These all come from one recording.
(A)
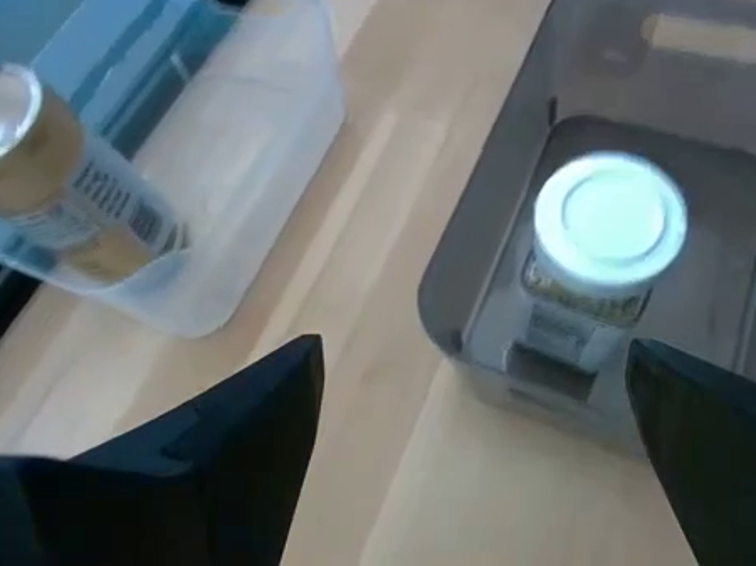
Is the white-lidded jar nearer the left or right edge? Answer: right
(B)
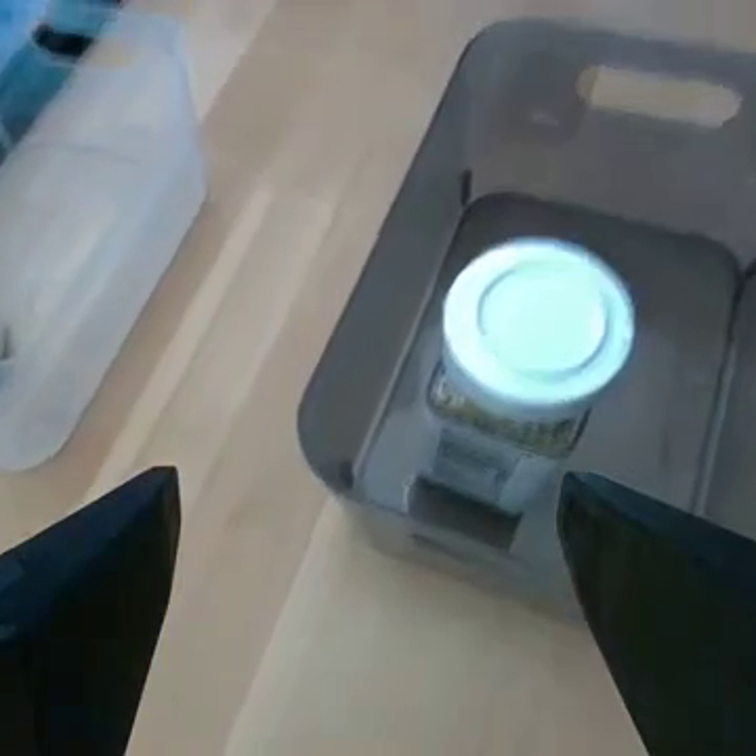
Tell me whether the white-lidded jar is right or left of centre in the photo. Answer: right
